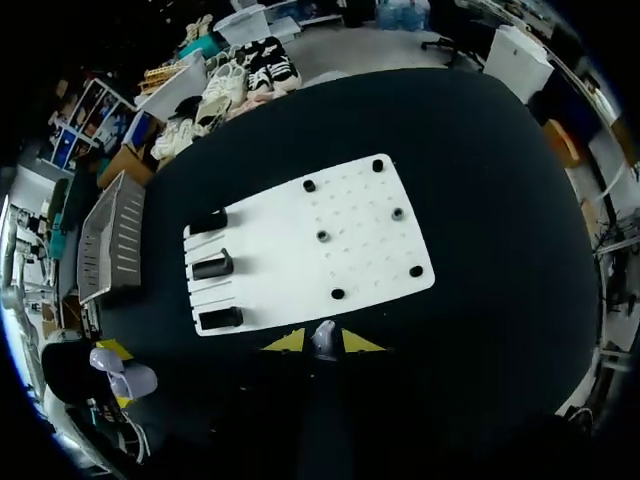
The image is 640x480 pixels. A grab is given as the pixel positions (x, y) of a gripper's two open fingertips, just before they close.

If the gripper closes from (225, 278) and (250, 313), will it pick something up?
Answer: No

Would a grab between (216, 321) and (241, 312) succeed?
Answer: No

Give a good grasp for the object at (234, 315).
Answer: [[224, 299], [232, 334]]

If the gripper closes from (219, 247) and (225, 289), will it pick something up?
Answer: Yes

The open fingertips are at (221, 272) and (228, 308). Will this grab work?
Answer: No

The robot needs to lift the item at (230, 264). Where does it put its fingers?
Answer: [[218, 251], [223, 286]]

